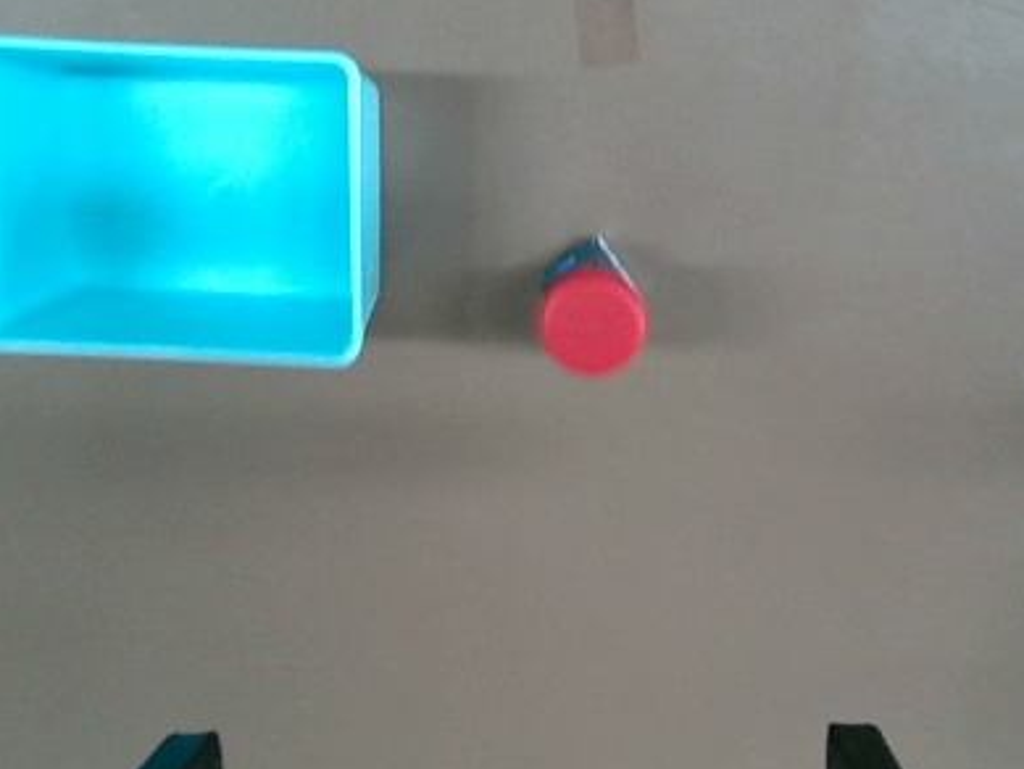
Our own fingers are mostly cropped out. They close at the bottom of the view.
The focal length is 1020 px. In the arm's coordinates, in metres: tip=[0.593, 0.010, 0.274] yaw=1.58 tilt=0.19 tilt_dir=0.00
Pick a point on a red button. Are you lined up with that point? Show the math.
Red button: pixel (593, 325)
Spot straight below the gripper: (571, 331)
Offset right in the image ~ 0.010 m
Offset up in the image ~ 0.021 m
Image right, in the arm's axes = (cos(yaw), sin(yaw)) = (cos(1.58), sin(1.58)) = (-0.009, 1.000)
Image up, in the arm's axes = (-sin(yaw), cos(yaw)) = (-1.000, -0.009)
Move = offset right * image right + offset up * image up = 0.010 * (-0.009, 1.000) + 0.021 * (-1.000, -0.009) = (-0.021, 0.010) m
Goal = tip + move = (0.593, 0.010) + (-0.021, 0.010) = (0.572, 0.020) m
Distance to move = sqrt((-0.021)**2 + 0.010**2) = 0.023 m
Lined up (within 0.02 m)? 0.023 >= 0.02, so no
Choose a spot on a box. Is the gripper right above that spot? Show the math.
Box: pixel (167, 319)
Spot straight below the gripper: (571, 331)
Offset right in the image ~ -0.157 m
Offset up in the image ~ 0.017 m
Image right, in the arm's axes = (cos(yaw), sin(yaw)) = (cos(1.58), sin(1.58)) = (-0.009, 1.000)
Image up, in the arm's axes = (-sin(yaw), cos(yaw)) = (-1.000, -0.009)
Move = offset right * image right + offset up * image up = -0.157 * (-0.009, 1.000) + 0.017 * (-1.000, -0.009) = (-0.016, -0.157) m
Goal = tip + move = (0.593, 0.010) + (-0.016, -0.157) = (0.577, -0.147) m
Distance to move = sqrt((-0.016)**2 + (-0.157)**2) = 0.158 m
Lined up (within 0.02 m)? 0.158 >= 0.02, so no
